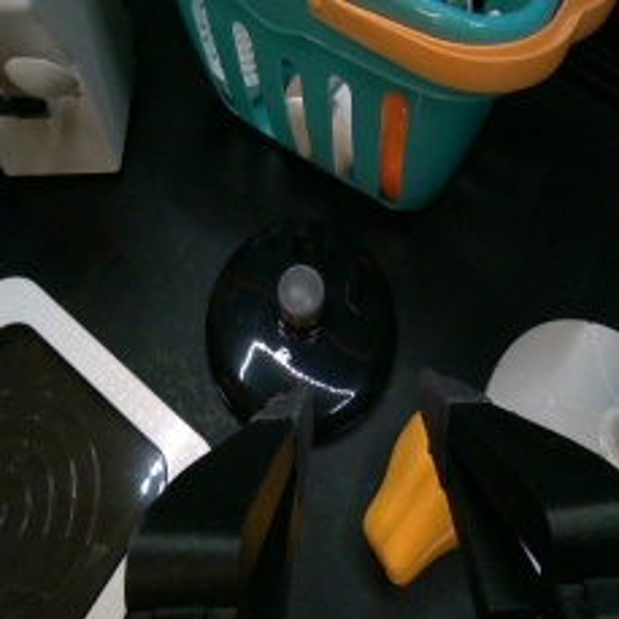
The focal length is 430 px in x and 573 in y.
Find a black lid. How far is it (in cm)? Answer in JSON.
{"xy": [304, 325], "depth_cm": 24.2}
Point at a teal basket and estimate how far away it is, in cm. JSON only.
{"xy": [325, 95], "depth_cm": 24.1}
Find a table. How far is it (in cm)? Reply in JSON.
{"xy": [109, 231], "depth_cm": 28.8}
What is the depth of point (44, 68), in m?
0.236
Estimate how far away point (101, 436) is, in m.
0.210
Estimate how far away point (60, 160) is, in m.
0.291
